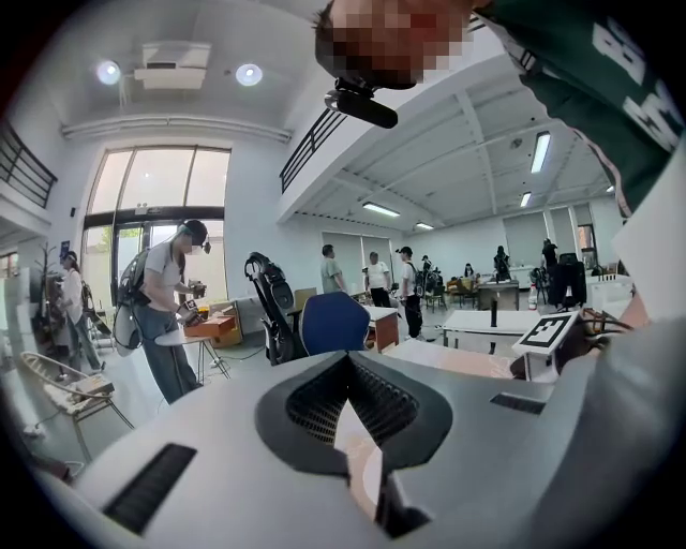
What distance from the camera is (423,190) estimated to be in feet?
10.145

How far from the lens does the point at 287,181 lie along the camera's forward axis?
10.739 feet

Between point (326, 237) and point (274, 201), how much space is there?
162.6 centimetres

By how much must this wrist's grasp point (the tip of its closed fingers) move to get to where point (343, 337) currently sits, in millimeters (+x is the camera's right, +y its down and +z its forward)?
(-14, 323, 814)

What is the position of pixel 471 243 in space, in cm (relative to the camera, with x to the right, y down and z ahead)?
(413.6, -97.8, 448.5)

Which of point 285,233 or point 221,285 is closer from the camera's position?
point 221,285

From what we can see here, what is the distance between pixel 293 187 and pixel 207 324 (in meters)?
2.689

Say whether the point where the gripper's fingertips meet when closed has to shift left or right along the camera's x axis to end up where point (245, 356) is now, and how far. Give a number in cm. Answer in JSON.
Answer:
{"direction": "left", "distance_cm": 132.0}

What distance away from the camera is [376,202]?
332.3 cm

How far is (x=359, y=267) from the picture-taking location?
504.7 centimetres

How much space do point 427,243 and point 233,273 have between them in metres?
5.844

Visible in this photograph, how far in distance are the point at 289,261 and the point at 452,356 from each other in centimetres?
363.8

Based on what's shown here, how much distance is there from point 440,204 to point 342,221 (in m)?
2.783

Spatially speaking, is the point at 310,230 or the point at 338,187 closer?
the point at 338,187

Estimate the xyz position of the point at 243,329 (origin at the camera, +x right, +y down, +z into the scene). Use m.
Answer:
(-1.876, 1.045, 2.656)

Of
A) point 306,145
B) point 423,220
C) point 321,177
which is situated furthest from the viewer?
point 423,220

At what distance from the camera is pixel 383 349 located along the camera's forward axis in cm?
157.8

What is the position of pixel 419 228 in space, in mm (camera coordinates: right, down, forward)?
(2610, -1565, 5252)

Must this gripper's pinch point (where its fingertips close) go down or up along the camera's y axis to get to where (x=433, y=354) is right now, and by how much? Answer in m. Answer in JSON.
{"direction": "down", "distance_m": 0.183}

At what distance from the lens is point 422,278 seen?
91.53 inches

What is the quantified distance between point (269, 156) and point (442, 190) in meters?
4.187

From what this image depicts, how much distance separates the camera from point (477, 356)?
0.340 metres

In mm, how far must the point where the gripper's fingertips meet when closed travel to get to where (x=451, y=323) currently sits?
1257

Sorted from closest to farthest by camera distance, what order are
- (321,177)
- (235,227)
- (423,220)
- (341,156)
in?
(341,156), (321,177), (235,227), (423,220)

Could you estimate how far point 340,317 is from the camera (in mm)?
951

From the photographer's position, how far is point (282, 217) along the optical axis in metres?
3.216
